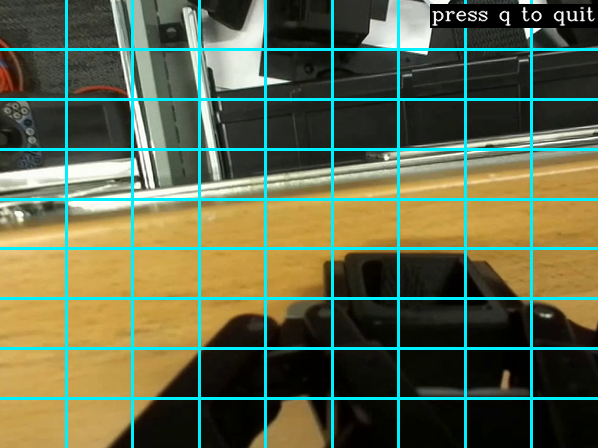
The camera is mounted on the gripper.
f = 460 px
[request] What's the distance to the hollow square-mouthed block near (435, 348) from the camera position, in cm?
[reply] 12.6 centimetres
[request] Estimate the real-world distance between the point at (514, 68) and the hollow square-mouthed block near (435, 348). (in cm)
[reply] 32.3 centimetres
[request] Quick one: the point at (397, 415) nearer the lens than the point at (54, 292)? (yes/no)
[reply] Yes
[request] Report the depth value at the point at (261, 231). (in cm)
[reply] 18.2 centimetres
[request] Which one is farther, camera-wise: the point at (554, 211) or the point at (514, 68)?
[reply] The point at (514, 68)
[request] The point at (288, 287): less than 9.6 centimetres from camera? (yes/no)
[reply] No
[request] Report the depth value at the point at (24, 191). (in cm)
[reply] 42.4 centimetres
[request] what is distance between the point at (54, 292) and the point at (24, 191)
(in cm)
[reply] 29.1 centimetres
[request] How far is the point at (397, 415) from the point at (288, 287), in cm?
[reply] 11.0 centimetres
